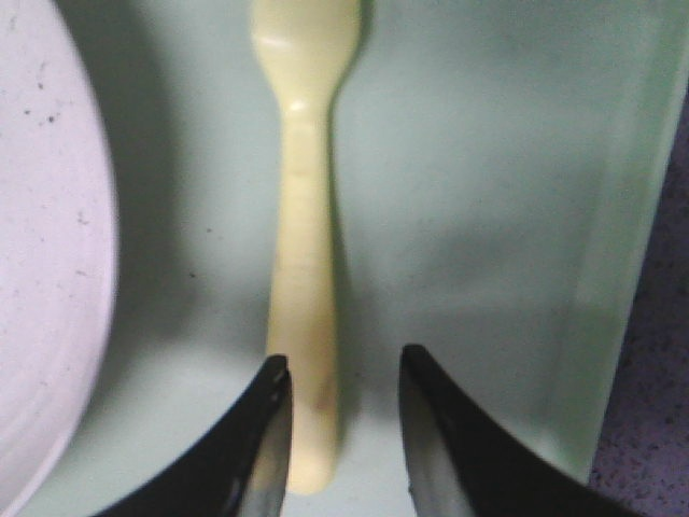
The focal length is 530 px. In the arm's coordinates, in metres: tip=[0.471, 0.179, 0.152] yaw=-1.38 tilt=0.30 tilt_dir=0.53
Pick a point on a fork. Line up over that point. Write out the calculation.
Fork: at (303, 247)
Where the gripper would land: (364, 354)
Gap right in the picture ≈ -0.015 m
Gap up in the picture ≈ 0.030 m
Picture right, in the arm's axes = (cos(yaw), sin(yaw)) = (cos(-1.38), sin(-1.38)) = (0.190, -0.982)
Picture up, in the arm's axes = (-sin(yaw), cos(yaw)) = (0.982, 0.190)
Move = gap right * picture right + gap up * picture up = -0.015 * (0.190, -0.982) + 0.030 * (0.982, 0.190) = (0.027, 0.020) m
New position = tip + move = (0.471, 0.179) + (0.027, 0.020) = (0.498, 0.199) m
Distance to move = sqrt(0.027^2 + 0.020^2) = 0.034 m
Lined up before the move (within 0.02 m)? 0.034 >= 0.02, so no
